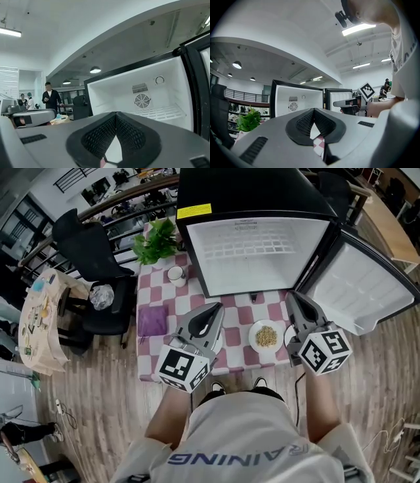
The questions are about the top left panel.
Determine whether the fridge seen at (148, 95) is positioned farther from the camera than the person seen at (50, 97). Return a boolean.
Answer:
False
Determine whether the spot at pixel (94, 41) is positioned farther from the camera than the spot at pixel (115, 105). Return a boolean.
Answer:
True
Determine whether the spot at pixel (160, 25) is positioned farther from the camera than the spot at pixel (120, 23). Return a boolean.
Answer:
True
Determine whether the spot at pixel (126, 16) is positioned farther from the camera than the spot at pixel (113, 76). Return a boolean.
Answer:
True
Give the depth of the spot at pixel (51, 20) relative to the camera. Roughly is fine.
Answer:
Around 1.98 m.
